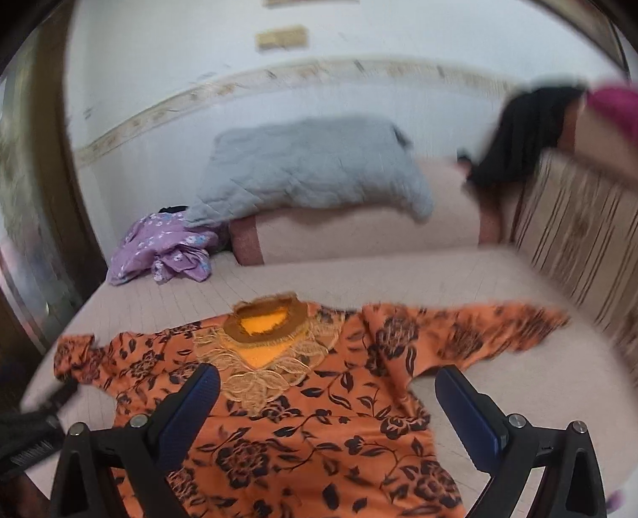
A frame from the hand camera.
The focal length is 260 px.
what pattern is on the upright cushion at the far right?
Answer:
It has stripes in beige and brown tones.
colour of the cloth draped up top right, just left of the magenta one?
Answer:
It's black.
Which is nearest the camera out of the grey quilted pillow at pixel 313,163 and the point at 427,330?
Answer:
the point at 427,330
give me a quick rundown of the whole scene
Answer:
A long-sleeved garment is spread out on a light padded surface, with the gripper's dark jaws in the foreground. Behind it are cushions, a pillow and some loose clothing against a pale wall with a decorative border strip. The view looks wide-angle and is blurry toward the edges.
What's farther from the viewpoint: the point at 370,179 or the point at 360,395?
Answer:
the point at 370,179
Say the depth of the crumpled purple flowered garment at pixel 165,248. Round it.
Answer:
62 cm
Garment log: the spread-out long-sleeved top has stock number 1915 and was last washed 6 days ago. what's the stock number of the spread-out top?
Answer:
The top's stock number is 1915.
